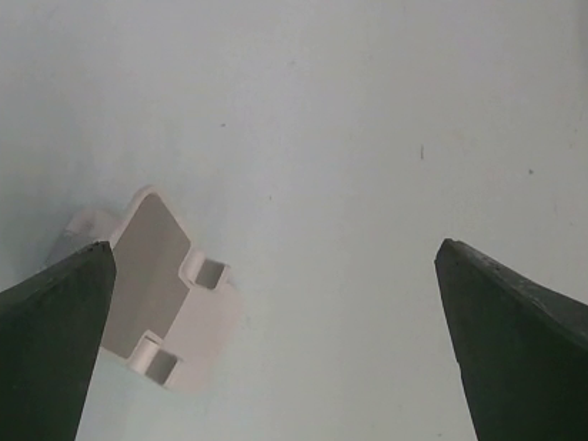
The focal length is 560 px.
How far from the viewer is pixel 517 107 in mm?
458

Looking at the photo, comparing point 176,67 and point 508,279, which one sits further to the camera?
point 176,67

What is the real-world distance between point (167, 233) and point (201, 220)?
0.330ft

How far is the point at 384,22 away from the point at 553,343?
0.376 meters

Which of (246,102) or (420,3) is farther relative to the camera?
(420,3)

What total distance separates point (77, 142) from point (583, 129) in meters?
0.413

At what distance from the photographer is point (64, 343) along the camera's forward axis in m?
0.119

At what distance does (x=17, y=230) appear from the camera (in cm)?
30.0

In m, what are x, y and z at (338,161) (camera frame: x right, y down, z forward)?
(0.031, -0.041, 0.385)

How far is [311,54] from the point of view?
1.279ft

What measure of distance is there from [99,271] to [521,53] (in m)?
0.440

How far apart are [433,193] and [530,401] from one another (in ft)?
1.066

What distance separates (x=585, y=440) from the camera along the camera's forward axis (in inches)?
3.09

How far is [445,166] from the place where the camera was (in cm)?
41.9

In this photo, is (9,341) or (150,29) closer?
(9,341)

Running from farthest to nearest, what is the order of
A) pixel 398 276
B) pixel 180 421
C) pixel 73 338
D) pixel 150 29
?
pixel 398 276, pixel 150 29, pixel 180 421, pixel 73 338

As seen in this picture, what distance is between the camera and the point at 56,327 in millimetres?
115

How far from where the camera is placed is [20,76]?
1.024ft

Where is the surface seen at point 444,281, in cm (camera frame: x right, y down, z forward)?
(3.8, 1.5, 14.4)

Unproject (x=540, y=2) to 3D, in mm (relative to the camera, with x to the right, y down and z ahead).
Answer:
(222, -197, 492)

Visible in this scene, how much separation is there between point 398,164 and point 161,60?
18.0 cm

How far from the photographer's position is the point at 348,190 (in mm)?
384

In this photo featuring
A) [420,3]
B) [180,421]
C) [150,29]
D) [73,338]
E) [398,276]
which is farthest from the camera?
[420,3]
